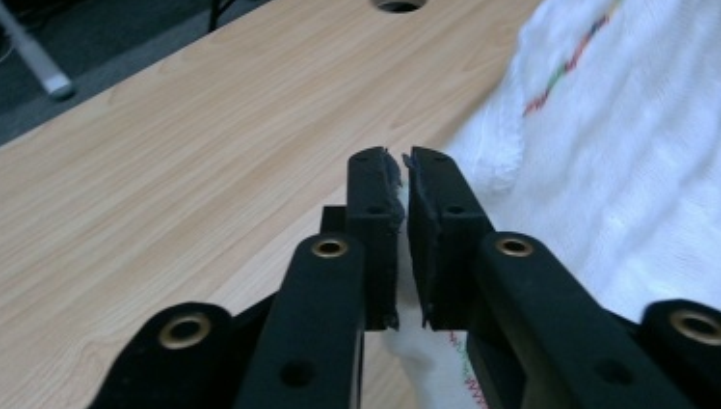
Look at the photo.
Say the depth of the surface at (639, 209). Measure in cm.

around 20.6 cm

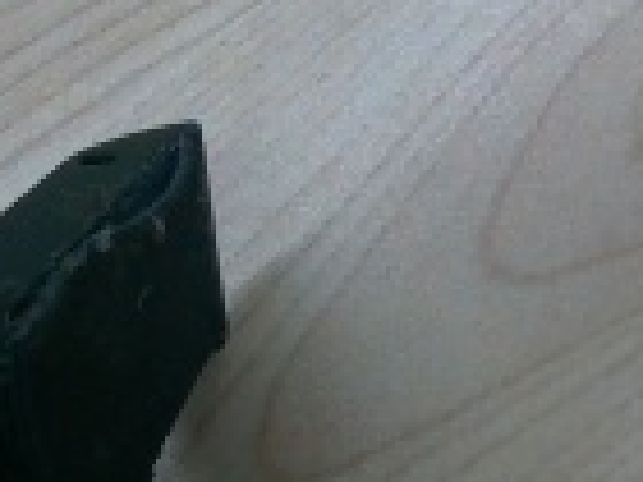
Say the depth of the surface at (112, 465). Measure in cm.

around 7.6 cm

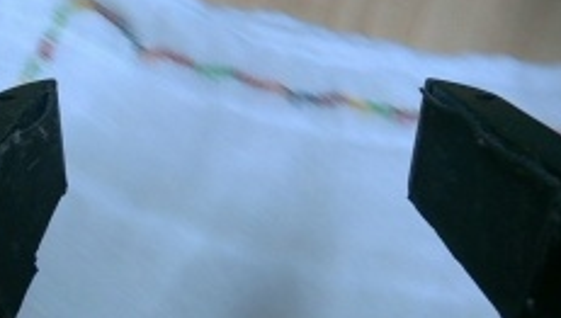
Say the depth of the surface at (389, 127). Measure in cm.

around 18.7 cm

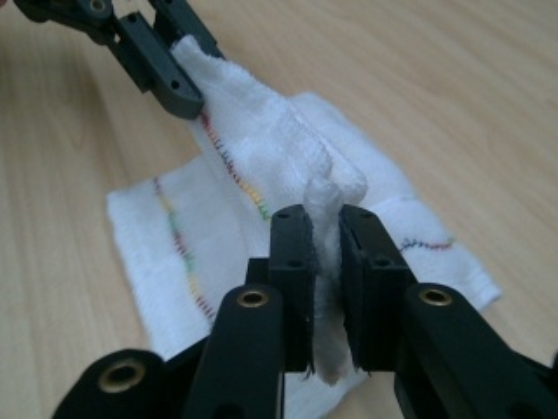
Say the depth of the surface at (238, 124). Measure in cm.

around 14.1 cm

